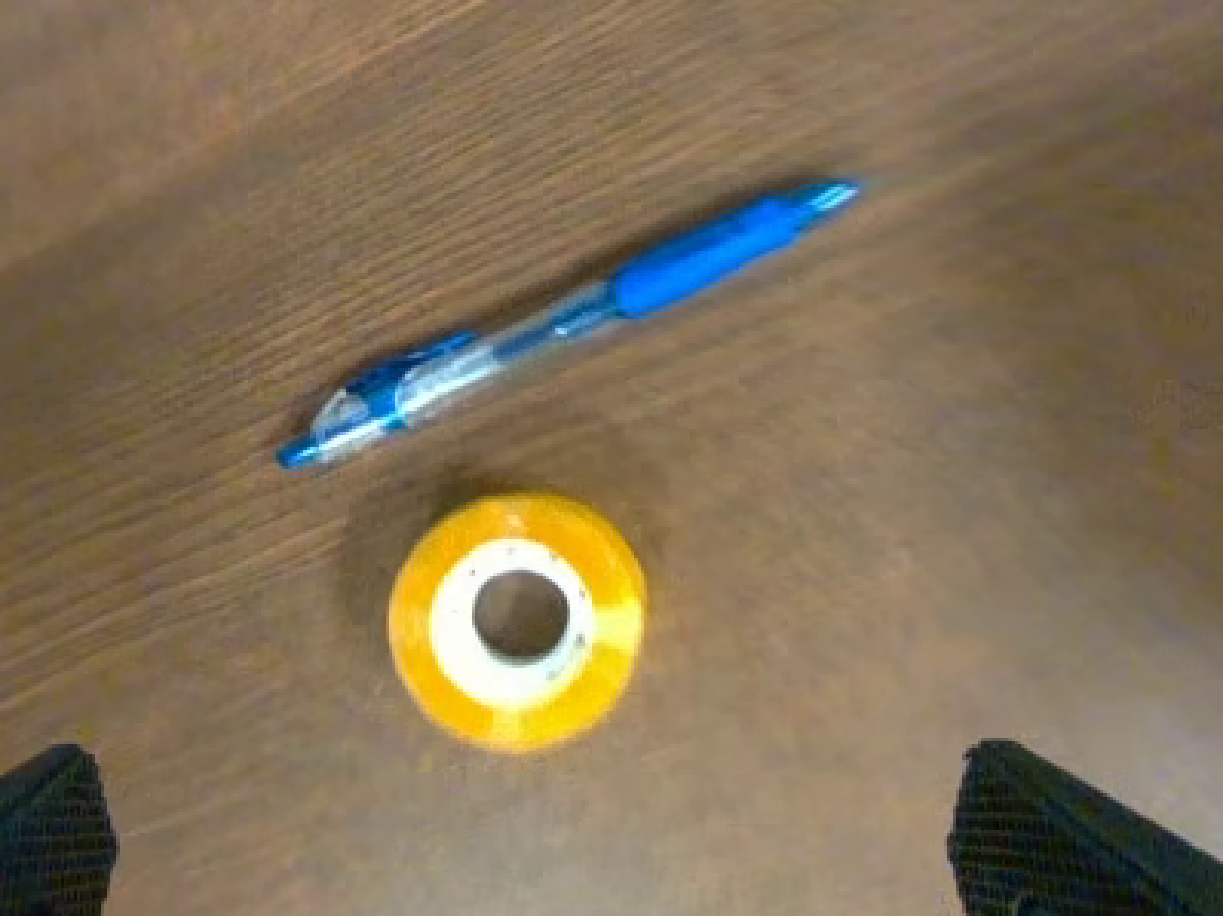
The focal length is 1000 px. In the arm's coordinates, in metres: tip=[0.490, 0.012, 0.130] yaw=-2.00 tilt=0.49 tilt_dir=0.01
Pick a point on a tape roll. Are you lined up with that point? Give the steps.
Tape roll: at (513, 703)
Going straight down, the gripper lands at: (668, 582)
Error right in the image ≈ -0.031 m
Error up in the image ≈ -0.025 m
Image right, in the arm's axes = (cos(yaw), sin(yaw)) = (cos(-2.00), sin(-2.00)) = (-0.416, -0.909)
Image up, in the arm's axes = (-sin(yaw), cos(yaw)) = (0.909, -0.416)
Move = error right × image right + error up × image up = -0.031 × (-0.416, -0.909) + (-0.025) × (0.909, -0.416) = (-0.010, 0.039) m
New position = tip + move = (0.490, 0.012) + (-0.010, 0.039) = (0.480, 0.051) m
Distance to move = √((-0.010)² + 0.039²) = 0.040 m
Lined up (within 0.02 m)? 0.040 ≥ 0.02, so no
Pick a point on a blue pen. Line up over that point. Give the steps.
Blue pen: at (396, 396)
Going straight down, the gripper lands at: (668, 582)
Error right in the image ≈ -0.062 m
Error up in the image ≈ 0.042 m
Image right, in the arm's axes = (cos(yaw), sin(yaw)) = (cos(-2.00), sin(-2.00)) = (-0.416, -0.909)
Image up, in the arm's axes = (-sin(yaw), cos(yaw)) = (0.909, -0.416)
Move = error right × image right + error up × image up = -0.062 × (-0.416, -0.909) + 0.042 × (0.909, -0.416) = (0.064, 0.039) m
New position = tip + move = (0.490, 0.012) + (0.064, 0.039) = (0.554, 0.051) m
Distance to move = √(0.064² + 0.039²) = 0.075 m
Lined up to begin with (within 0.02 m)? 0.075 ≥ 0.02, so no
